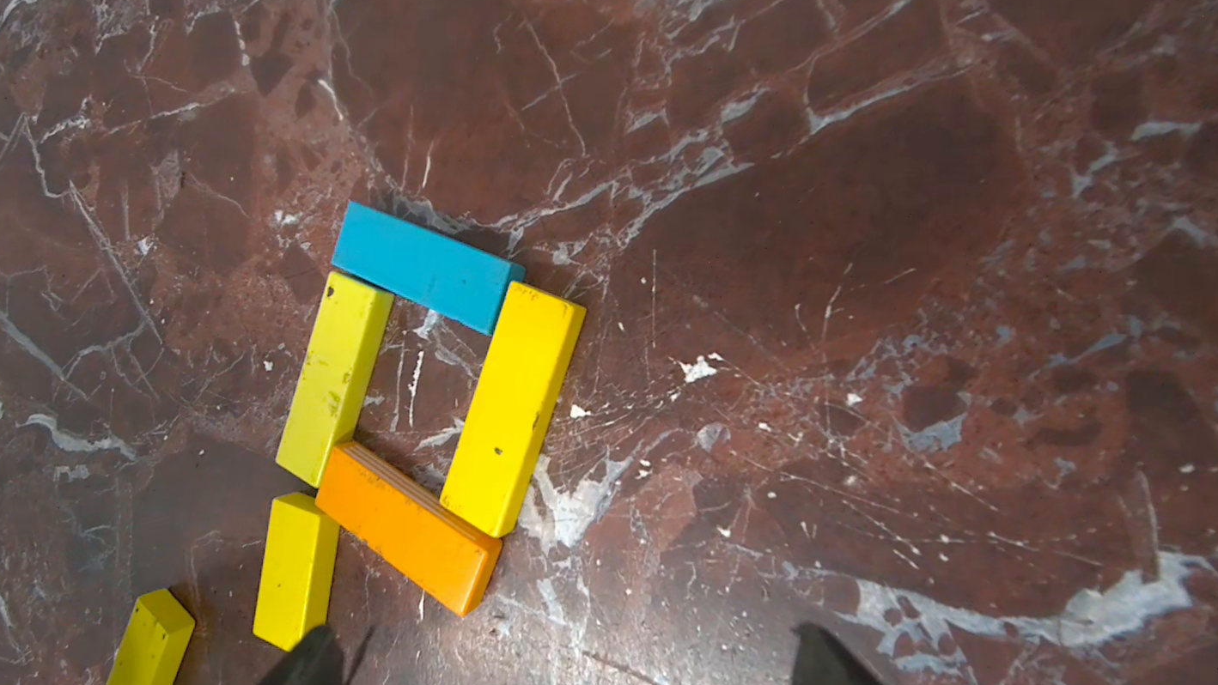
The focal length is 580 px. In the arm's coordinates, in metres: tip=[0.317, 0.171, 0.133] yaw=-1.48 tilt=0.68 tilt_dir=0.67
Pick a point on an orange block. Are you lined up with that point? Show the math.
Orange block: at (372, 500)
Going straight down, the gripper lands at: (704, 501)
Offset right in the picture ≈ -0.139 m
Offset up in the picture ≈ -0.009 m
Picture right, in the arm's axes = (cos(yaw), sin(yaw)) = (cos(-1.48), sin(-1.48)) = (0.091, -0.996)
Picture up, in the arm's axes = (-sin(yaw), cos(yaw)) = (0.996, 0.091)
Move = offset right × picture right + offset up × picture up = -0.139 × (0.091, -0.996) + (-0.009) × (0.996, 0.091) = (-0.022, 0.138) m
Target = tip + move = (0.317, 0.171) + (-0.022, 0.138) = (0.295, 0.309) m
Distance to move = √((-0.022)² + 0.138²) = 0.140 m
Lined up (within 0.02 m)? 0.140 ≥ 0.02, so no
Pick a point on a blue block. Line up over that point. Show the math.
Blue block: at (435, 271)
Going straight down, the gripper lands at: (704, 501)
Offset right in the picture ≈ -0.108 m
Offset up in the picture ≈ 0.082 m
Picture right, in the arm's axes = (cos(yaw), sin(yaw)) = (cos(-1.48), sin(-1.48)) = (0.091, -0.996)
Picture up, in the arm's axes = (-sin(yaw), cos(yaw)) = (0.996, 0.091)
Move = offset right × picture right + offset up × picture up = -0.108 × (0.091, -0.996) + 0.082 × (0.996, 0.091) = (0.072, 0.115) m
Target = tip + move = (0.317, 0.171) + (0.072, 0.115) = (0.389, 0.286) m
Distance to move = √(0.072² + 0.115²) = 0.136 m
Lined up before moving (within 0.02 m)? 0.136 ≥ 0.02, so no
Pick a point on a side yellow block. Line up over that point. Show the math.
Side yellow block: at (161, 622)
Going straight down, the gripper lands at: (704, 501)
Offset right in the picture ≈ -0.274 m
Offset up in the picture ≈ -0.078 m
Picture right, in the arm's axes = (cos(yaw), sin(yaw)) = (cos(-1.48), sin(-1.48)) = (0.091, -0.996)
Picture up, in the arm's axes = (-sin(yaw), cos(yaw)) = (0.996, 0.091)
Move = offset right × picture right + offset up × picture up = -0.274 × (0.091, -0.996) + (-0.078) × (0.996, 0.091) = (-0.103, 0.266) m
Target = tip + move = (0.317, 0.171) + (-0.103, 0.266) = (0.214, 0.437) m
Distance to move = √((-0.103)² + 0.266²) = 0.285 m
Lined up before moving (within 0.02 m)? 0.285 ≥ 0.02, so no
